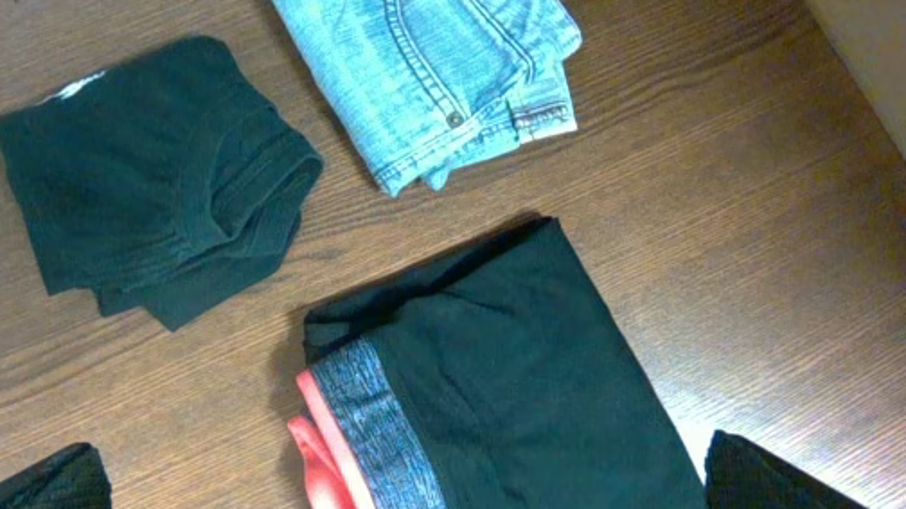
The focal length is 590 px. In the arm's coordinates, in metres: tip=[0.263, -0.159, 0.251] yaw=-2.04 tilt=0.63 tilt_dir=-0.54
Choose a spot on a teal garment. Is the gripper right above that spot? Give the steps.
Teal garment: pixel (162, 168)
Going straight down, the gripper lands at: (362, 408)
Error right in the image ≈ -0.117 m
Error up in the image ≈ 0.134 m
Image right, in the arm's axes = (cos(yaw), sin(yaw)) = (cos(-2.04), sin(-2.04)) = (-0.452, -0.892)
Image up, in the arm's axes = (-sin(yaw), cos(yaw)) = (0.892, -0.452)
Move = error right * image right + error up * image up = -0.117 * (-0.452, -0.892) + 0.134 * (0.892, -0.452) = (0.172, 0.044) m
Target = tip + move = (0.263, -0.159) + (0.172, 0.044) = (0.435, -0.115) m
Distance to move = sqrt(0.172^2 + 0.044^2) = 0.178 m
Lined up (within 0.02 m)? 0.178 >= 0.02, so no
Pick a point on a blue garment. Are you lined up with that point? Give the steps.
Blue garment: pixel (434, 29)
Going straight down, the gripper lands at: (362, 408)
Error right in the image ≈ 0.040 m
Error up in the image ≈ 0.222 m
Image right, in the arm's axes = (cos(yaw), sin(yaw)) = (cos(-2.04), sin(-2.04)) = (-0.452, -0.892)
Image up, in the arm's axes = (-sin(yaw), cos(yaw)) = (0.892, -0.452)
Move = error right * image right + error up * image up = 0.040 * (-0.452, -0.892) + 0.222 * (0.892, -0.452) = (0.180, -0.136) m
Target = tip + move = (0.263, -0.159) + (0.180, -0.136) = (0.443, -0.295) m
Distance to move = sqrt(0.180^2 + (-0.136)^2) = 0.226 m
Lined up (within 0.02 m)? 0.226 >= 0.02, so no
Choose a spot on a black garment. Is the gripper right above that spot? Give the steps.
Black garment: pixel (534, 410)
Going straight down, the gripper lands at: (362, 408)
Error right in the image ≈ 0.099 m
Error up in the image ≈ -0.001 m
Image right, in the arm's axes = (cos(yaw), sin(yaw)) = (cos(-2.04), sin(-2.04)) = (-0.452, -0.892)
Image up, in the arm's axes = (-sin(yaw), cos(yaw)) = (0.892, -0.452)
Move = error right * image right + error up * image up = 0.099 * (-0.452, -0.892) + (-0.001) * (0.892, -0.452) = (-0.046, -0.088) m
Target = tip + move = (0.263, -0.159) + (-0.046, -0.088) = (0.217, -0.247) m
Distance to move = sqrt((-0.046)^2 + (-0.088)^2) = 0.099 m
Lined up (within 0.02 m)? 0.099 >= 0.02, so no
